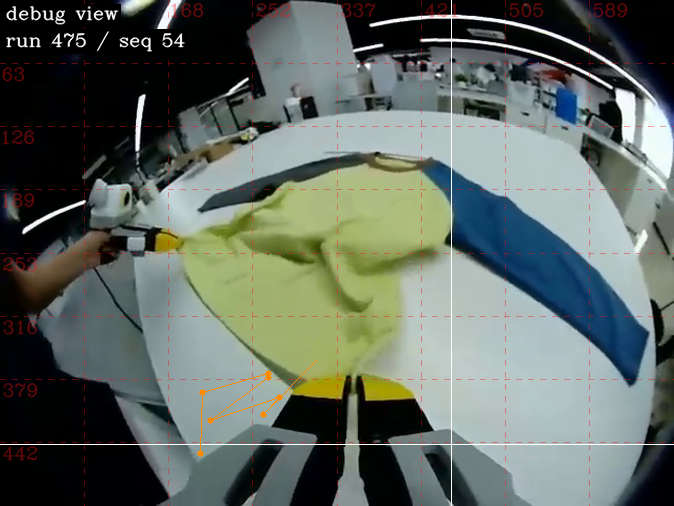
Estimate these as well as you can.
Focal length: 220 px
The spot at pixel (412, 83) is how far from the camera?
~1.327 meters.
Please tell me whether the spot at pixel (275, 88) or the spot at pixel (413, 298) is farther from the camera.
The spot at pixel (275, 88).
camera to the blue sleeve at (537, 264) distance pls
~0.175 meters.
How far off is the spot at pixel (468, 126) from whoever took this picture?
~0.551 meters.
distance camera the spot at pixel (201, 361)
~0.188 meters.
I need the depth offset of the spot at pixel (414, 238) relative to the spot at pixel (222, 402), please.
~0.061 meters.
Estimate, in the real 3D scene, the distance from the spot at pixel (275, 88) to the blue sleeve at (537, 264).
~3.566 meters.
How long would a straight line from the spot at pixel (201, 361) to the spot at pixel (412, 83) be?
~2.125 meters.
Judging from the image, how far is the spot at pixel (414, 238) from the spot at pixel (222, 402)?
~0.245 meters.
